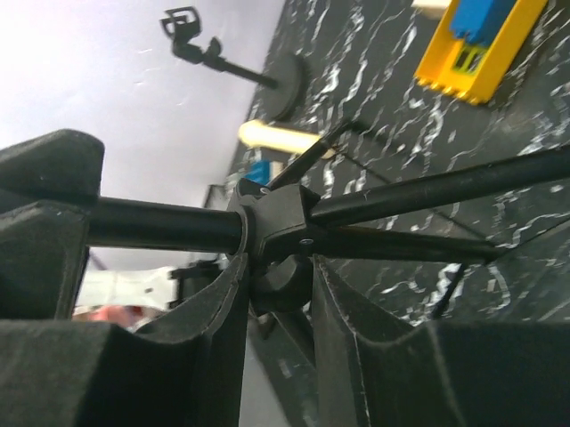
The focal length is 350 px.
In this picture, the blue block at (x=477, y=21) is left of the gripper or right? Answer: right
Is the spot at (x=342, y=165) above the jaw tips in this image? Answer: yes
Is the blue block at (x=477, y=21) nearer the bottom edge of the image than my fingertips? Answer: no
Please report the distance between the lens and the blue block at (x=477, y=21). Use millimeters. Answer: 286
